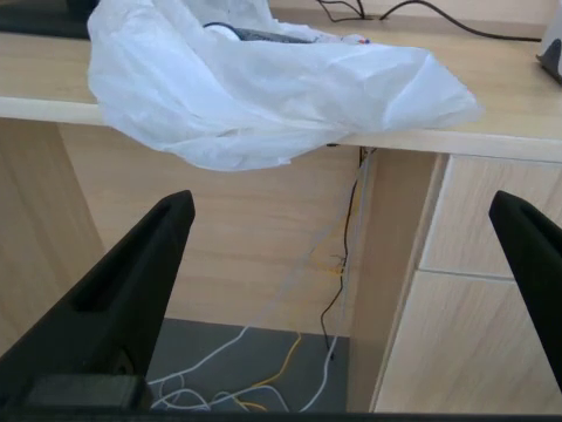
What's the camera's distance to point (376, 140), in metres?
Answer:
0.297m
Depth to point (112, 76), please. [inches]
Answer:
11.0in
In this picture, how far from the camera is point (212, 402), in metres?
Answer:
1.050m
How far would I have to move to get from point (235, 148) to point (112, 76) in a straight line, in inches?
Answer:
4.1in
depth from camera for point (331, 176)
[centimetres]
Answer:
84.4cm
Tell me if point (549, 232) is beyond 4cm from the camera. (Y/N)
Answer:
Y
